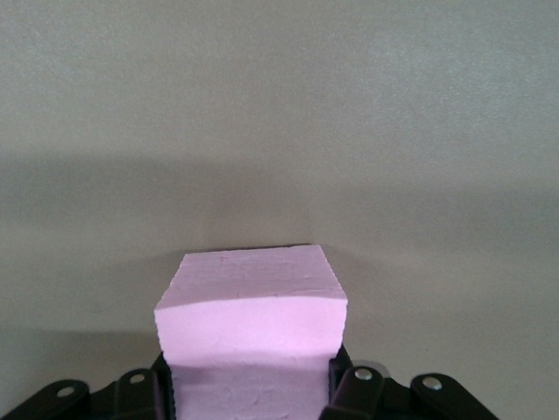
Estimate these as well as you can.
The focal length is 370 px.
For this photo, is the pink block at (251,304) or the surface at (396,353) closer to the camera?
Answer:
The pink block at (251,304).
Using depth, how far is the surface at (64,262) from the surface at (57,105)?
Answer:
7.5 centimeters.
how far away is the surface at (554,276) from the camera in this shot
Answer:
18.9 centimeters.
